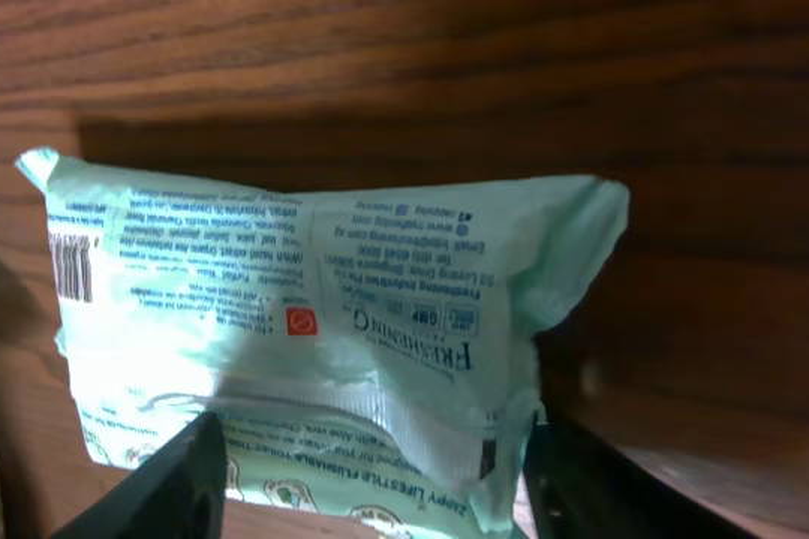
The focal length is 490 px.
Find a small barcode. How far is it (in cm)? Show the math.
Pixel: (68, 246)
Edges: (69, 236), (72, 299)
Size in the image = √((72 - 69)² + (299 - 236)²) = 63 px
Actual size ≈ 1.3 cm
Distance from the camera = focal length · actual size / size in the image = 490 · 1.3 / 63 = 10.1 cm
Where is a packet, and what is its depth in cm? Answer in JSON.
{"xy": [327, 315], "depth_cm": 8.0}
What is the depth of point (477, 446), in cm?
7.7
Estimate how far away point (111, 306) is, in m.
0.096
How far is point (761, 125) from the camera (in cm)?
6.9
